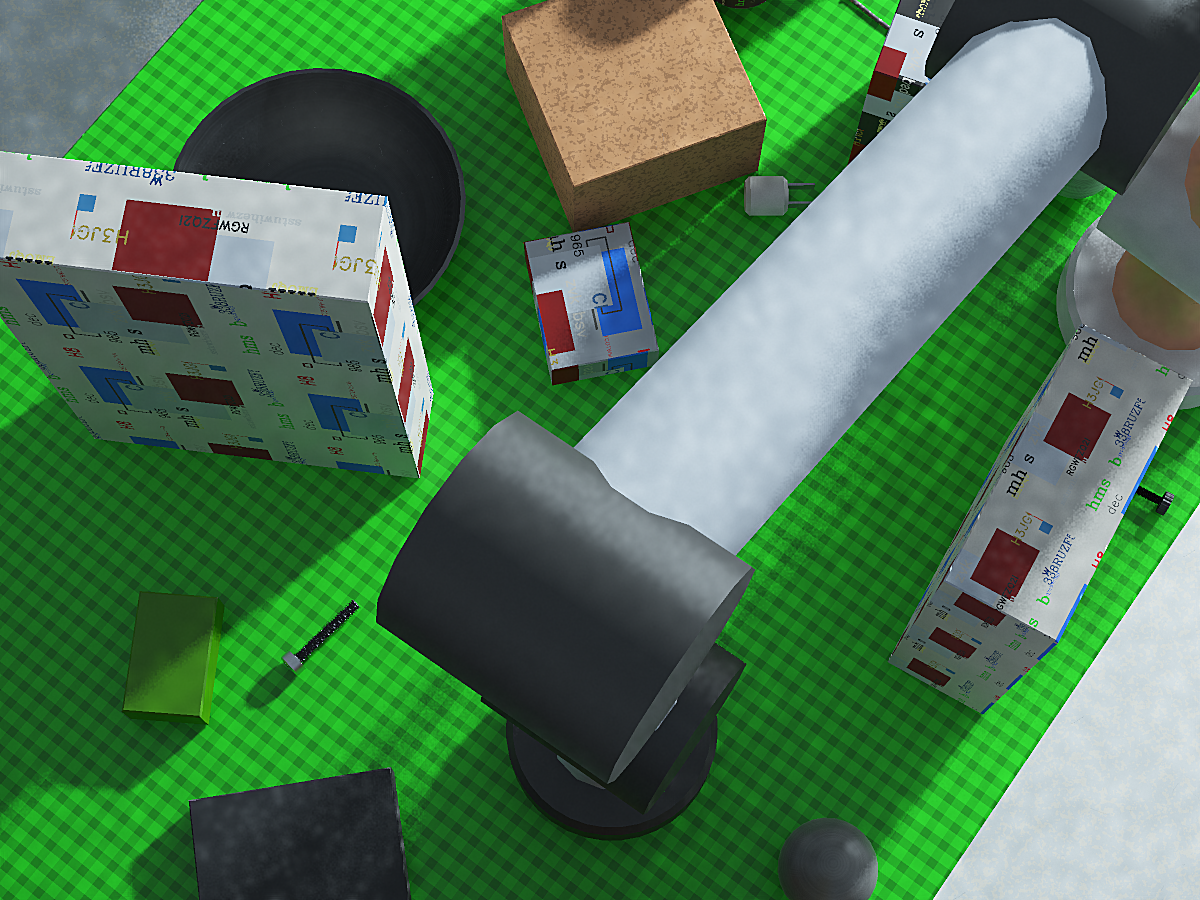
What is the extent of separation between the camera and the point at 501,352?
50.50 inches

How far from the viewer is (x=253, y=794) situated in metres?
1.180

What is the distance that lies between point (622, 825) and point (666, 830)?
1.72 inches

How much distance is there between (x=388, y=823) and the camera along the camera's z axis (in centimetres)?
117.5

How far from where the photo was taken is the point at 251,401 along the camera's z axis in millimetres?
1149

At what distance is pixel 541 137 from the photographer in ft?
4.232

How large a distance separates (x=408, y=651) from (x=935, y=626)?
1.054ft

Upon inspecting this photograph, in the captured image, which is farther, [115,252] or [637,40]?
[637,40]

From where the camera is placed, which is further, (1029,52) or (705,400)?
(1029,52)

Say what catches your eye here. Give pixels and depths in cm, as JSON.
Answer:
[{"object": "block", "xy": [173, 658], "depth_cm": 119.9}, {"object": "charger", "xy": [771, 195], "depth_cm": 129.0}]

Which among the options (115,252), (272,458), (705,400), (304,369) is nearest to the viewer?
(705,400)

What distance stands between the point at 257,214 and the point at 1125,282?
1.770 feet

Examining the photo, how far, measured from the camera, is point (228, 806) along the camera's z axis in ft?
3.863

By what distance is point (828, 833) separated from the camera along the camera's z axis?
3.754 feet

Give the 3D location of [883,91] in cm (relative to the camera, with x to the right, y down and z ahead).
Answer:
(16.4, -20.8, 118.6)

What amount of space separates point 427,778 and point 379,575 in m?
0.127

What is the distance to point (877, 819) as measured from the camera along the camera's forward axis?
1.197 m

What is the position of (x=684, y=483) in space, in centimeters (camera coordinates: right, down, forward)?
(3.0, 1.2, 72.3)
